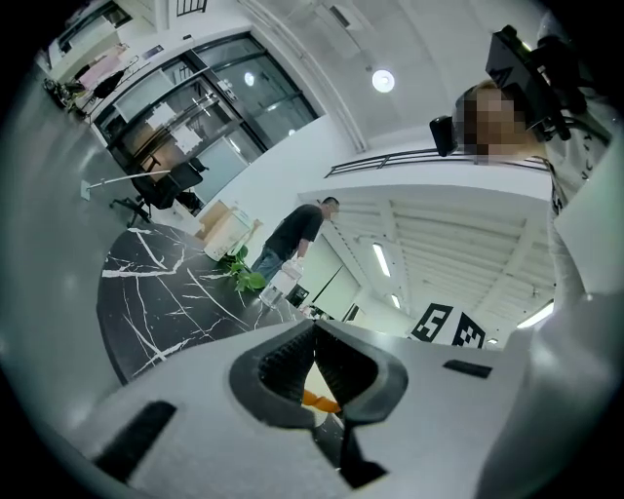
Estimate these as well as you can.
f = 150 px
<question>How far does the spot at <399, 194> lie from the point of view of this shot? In metres, please. Just the number.</question>
<answer>1.63</answer>
<question>Distance of the spot at <299, 164> from the lens? In metres, please. Just the number.</question>
<answer>3.24</answer>
<question>Taking 4 m as the threshold, is the spot at <370, 230> beyond it from the camera?</question>
<answer>No.</answer>
<question>how far away is the spot at <367, 128> from the camera in this shot
In metres, please. Just the number.</question>
<answer>3.31</answer>
<question>Relative to the spot at <408, 135>, how far back does the spot at <378, 324> sit? In metres, please. Just the number.</question>
<answer>2.50</answer>
<question>Is the spot at <377, 134> less than 1.4 m out from the lens?</question>
<answer>No.</answer>
